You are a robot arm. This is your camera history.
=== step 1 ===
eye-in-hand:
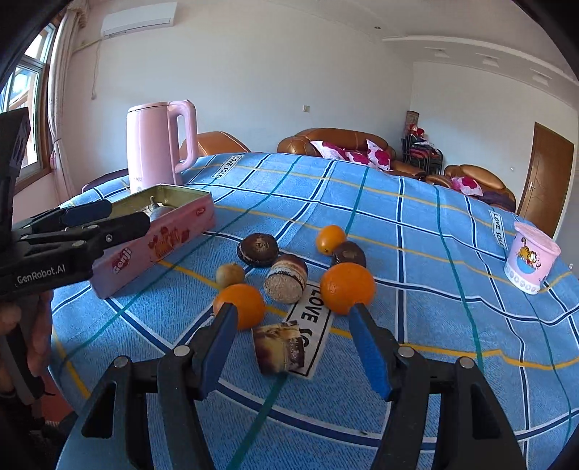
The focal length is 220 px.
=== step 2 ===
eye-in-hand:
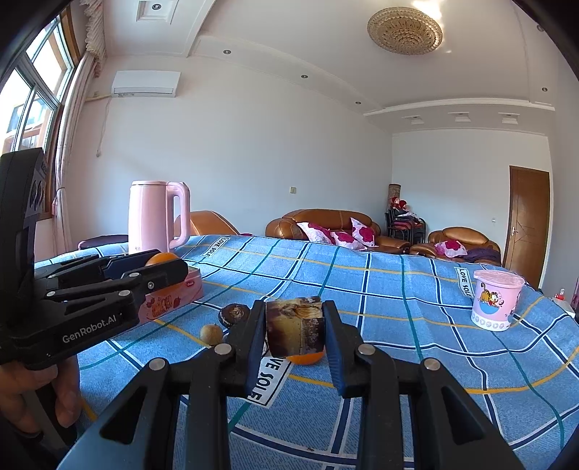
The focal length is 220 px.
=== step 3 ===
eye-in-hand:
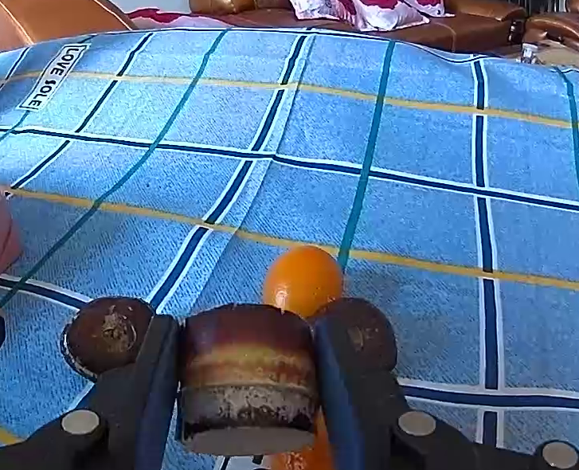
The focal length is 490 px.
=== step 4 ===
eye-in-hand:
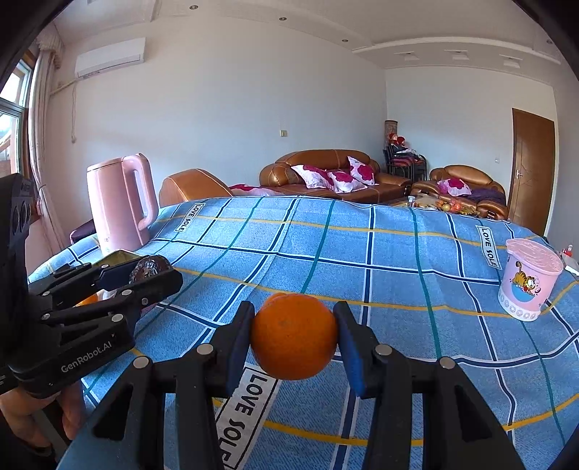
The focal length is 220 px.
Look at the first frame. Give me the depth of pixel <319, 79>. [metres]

About 2.30 meters from the camera.

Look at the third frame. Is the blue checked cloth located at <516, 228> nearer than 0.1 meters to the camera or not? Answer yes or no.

No

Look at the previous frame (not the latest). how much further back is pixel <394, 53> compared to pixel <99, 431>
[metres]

Pixel <394, 53> is farther by 0.31 meters.

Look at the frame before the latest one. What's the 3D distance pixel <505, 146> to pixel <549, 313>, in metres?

I'd say 0.15 meters.

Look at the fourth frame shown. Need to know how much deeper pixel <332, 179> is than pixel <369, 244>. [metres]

Around 2.10 meters deeper.

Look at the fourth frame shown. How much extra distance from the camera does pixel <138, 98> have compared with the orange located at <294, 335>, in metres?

1.35 meters farther.

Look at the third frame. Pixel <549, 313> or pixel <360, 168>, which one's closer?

It's pixel <549, 313>.

